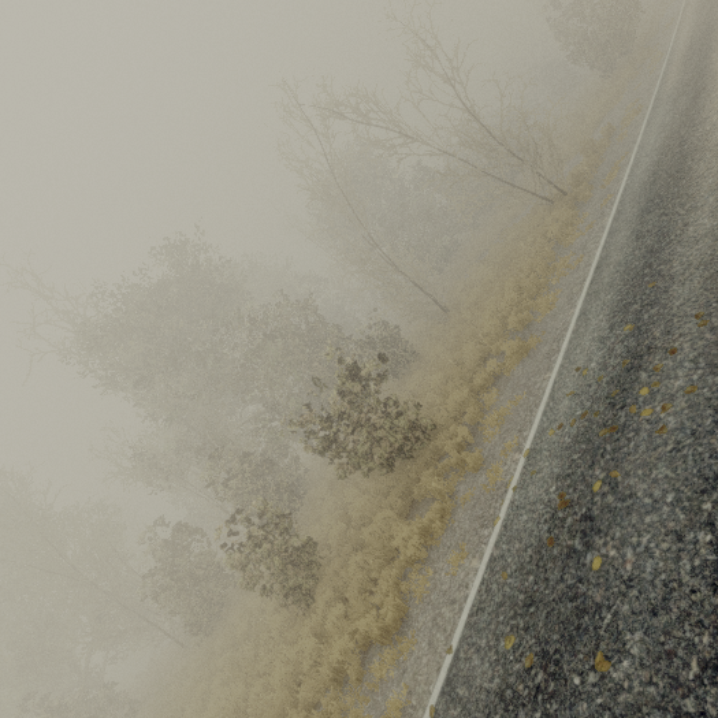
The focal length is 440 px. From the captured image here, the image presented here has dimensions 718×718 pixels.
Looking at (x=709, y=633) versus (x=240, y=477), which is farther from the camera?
(x=240, y=477)

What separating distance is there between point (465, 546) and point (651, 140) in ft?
41.0

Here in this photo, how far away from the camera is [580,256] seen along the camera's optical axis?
1166 cm

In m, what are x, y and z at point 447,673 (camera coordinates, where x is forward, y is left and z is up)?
(5.67, -1.08, -3.88)

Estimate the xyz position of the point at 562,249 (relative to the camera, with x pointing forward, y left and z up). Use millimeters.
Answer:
(13664, -6207, 3386)

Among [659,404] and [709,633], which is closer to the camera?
[709,633]

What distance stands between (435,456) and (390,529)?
2166mm

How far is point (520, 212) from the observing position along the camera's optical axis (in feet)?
84.6

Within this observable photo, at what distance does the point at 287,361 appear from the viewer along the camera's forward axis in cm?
2071

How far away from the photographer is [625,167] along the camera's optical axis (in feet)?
44.7

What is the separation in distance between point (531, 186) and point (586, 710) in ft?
88.2

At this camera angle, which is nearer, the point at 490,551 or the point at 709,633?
the point at 709,633

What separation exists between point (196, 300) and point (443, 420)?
14.6m

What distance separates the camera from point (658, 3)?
31.7 metres

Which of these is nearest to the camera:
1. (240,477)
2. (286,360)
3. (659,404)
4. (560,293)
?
(659,404)

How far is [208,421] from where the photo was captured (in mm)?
20599

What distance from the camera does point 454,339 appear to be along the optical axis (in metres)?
17.4

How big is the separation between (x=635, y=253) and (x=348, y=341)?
46.7 ft

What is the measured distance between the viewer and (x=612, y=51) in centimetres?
2598

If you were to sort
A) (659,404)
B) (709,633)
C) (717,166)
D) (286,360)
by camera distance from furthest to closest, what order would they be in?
(286,360), (717,166), (659,404), (709,633)

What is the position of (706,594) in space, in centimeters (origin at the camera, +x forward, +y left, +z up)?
(369, -272, -184)

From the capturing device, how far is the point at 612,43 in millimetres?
24717
